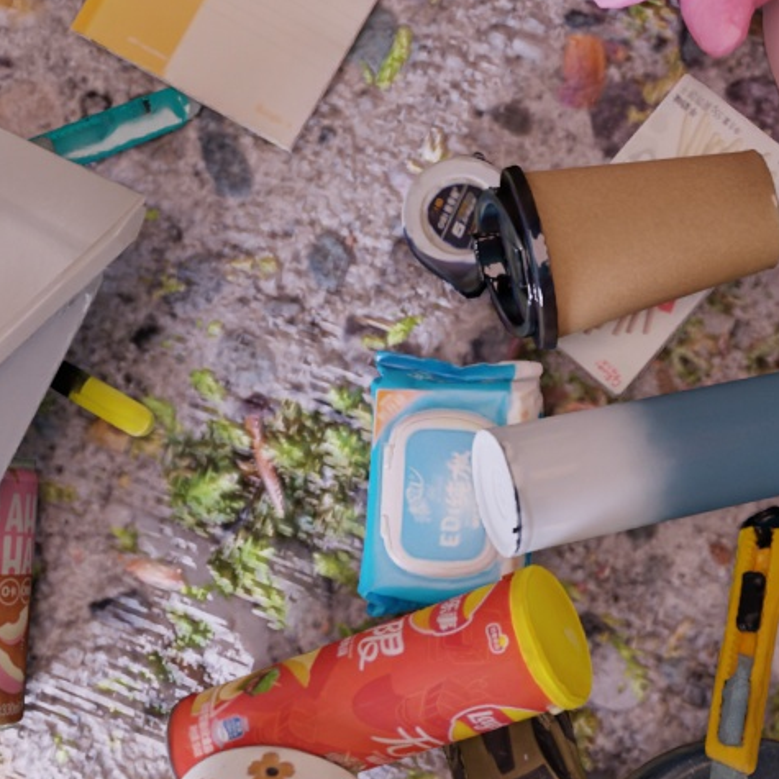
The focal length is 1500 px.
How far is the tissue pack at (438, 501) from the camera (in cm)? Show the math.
Edges: (413, 355), (394, 616)
Actual size ≈ 13.7 cm
Size in pixels = √((413 − 394)² + (616 − 355)²) = 262 px
Depth = focal length × actual size / size in pixels = 1500 × 13.7 / 262 = 78.4 cm
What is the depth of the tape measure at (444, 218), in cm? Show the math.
Edges: (464, 156), (464, 297)
Actual size ≈ 7.6 cm
Size in pixels = 297 − 156 = 141 px
Depth = focal length × actual size / size in pixels = 1500 × 7.6 / 141 = 80.9 cm
